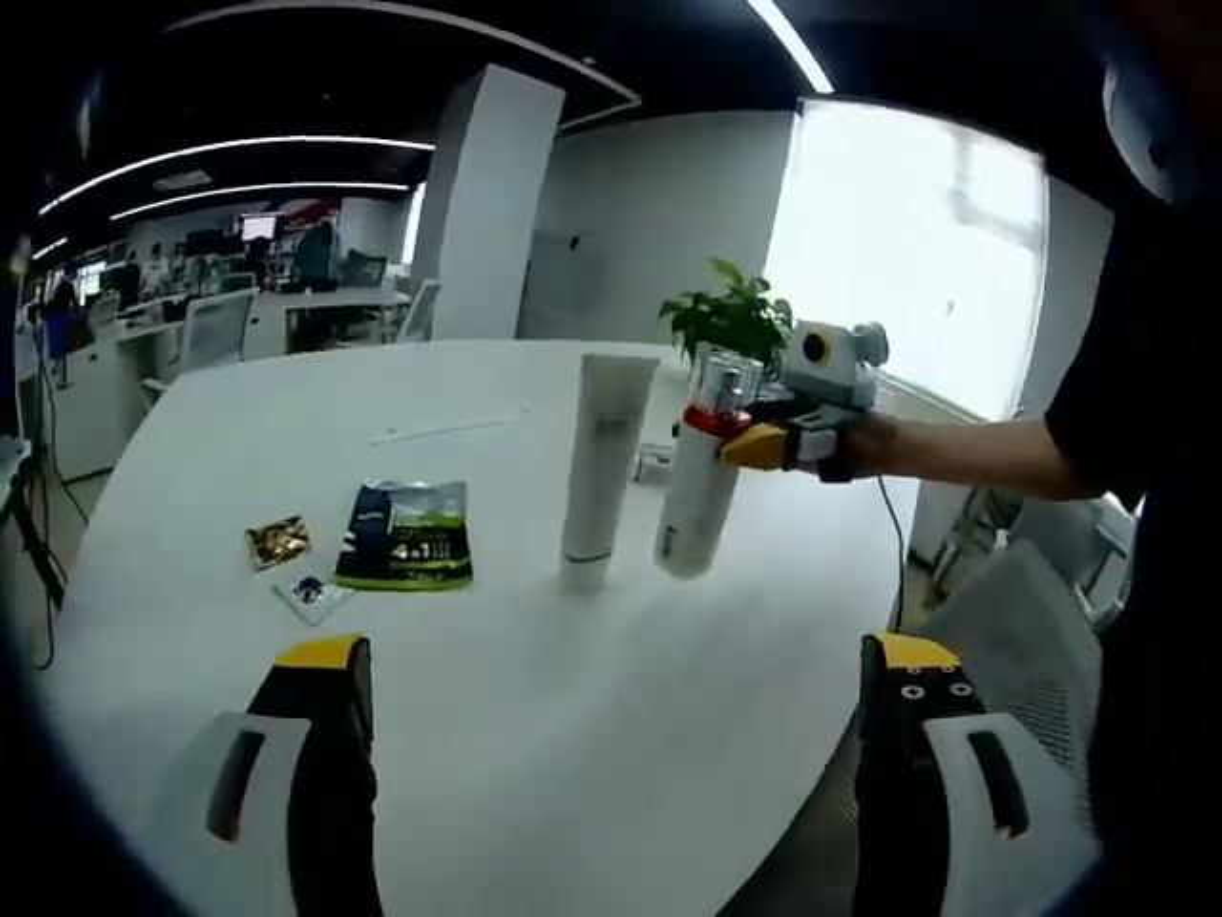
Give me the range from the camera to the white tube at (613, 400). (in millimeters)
It's roughly 254 mm from the lens.
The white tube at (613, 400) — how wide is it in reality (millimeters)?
It measures about 40 mm.
